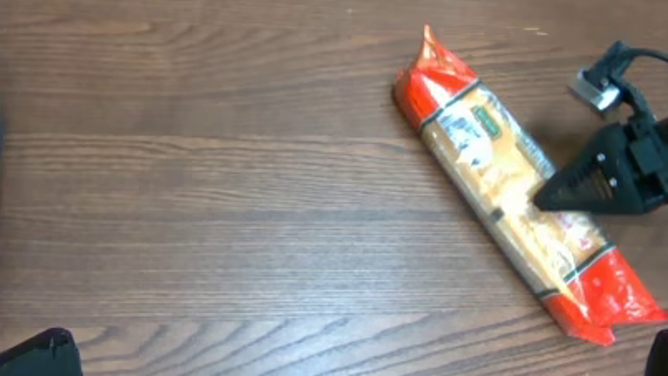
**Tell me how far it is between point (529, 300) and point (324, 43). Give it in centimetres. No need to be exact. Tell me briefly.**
About 31 centimetres apart.

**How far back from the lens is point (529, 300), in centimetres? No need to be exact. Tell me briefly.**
47 centimetres.

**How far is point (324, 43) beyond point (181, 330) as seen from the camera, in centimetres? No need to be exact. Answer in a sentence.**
My estimate is 12 centimetres.

